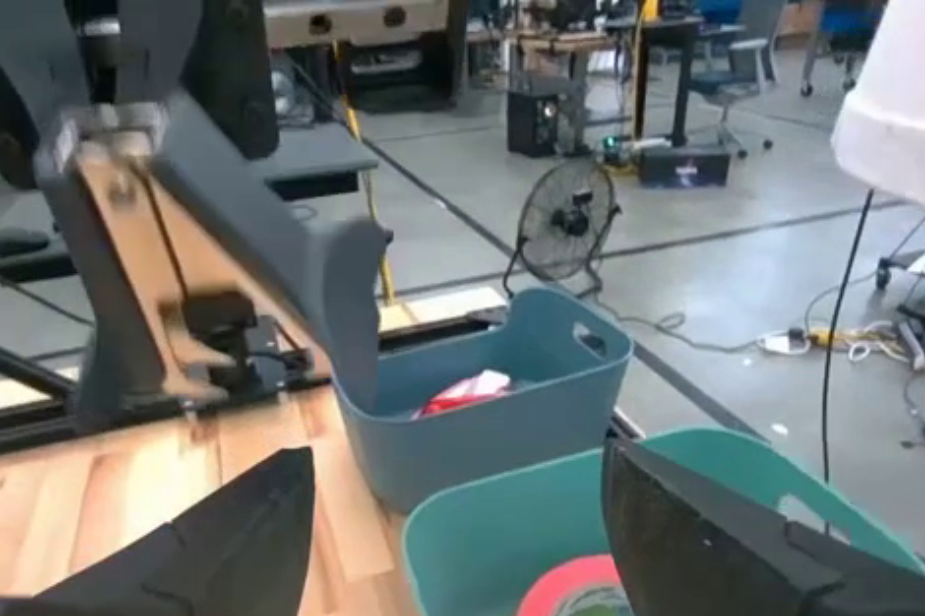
* **fingertip move to the smooth plastic green bin @ <508, 524> (L/R, U/D, F/B):** Right by 6 cm, then down by 22 cm, then forward by 29 cm.
